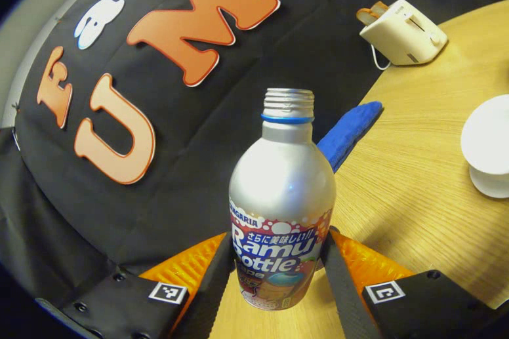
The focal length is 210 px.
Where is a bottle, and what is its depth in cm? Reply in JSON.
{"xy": [283, 190], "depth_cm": 8.9}
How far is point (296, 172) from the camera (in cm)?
9.2
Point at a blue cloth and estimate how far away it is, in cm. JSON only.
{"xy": [338, 143], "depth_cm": 42.8}
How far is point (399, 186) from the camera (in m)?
0.226
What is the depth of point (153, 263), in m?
0.512
